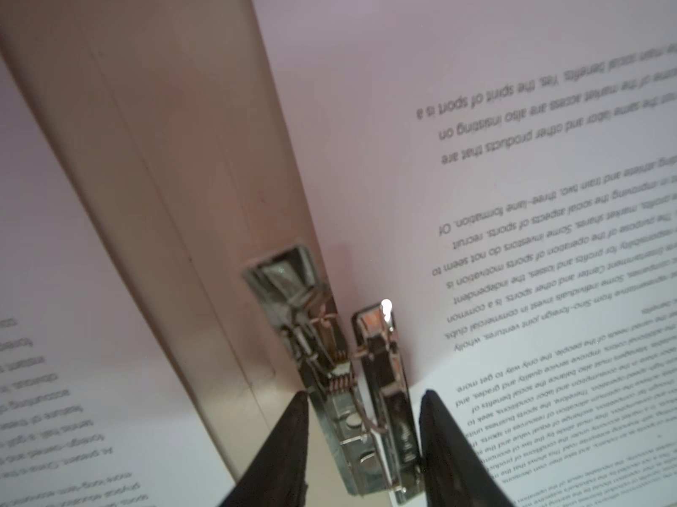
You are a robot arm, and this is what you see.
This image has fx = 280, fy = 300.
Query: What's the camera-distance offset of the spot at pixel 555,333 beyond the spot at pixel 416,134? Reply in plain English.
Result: About 2.9 cm further away.
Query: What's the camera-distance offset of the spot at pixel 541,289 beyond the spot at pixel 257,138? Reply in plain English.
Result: About 2.3 cm further away.
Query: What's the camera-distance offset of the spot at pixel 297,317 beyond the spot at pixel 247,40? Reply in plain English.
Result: About 2.4 cm further away.
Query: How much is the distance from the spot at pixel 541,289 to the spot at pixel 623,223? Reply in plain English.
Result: ~3.5 cm
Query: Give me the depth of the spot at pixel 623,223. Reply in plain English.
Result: Maybe 9.5 cm.
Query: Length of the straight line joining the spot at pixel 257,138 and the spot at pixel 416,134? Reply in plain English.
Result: 4.4 cm or so.
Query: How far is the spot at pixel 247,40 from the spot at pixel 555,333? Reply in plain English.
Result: About 14.1 cm, straight-line.
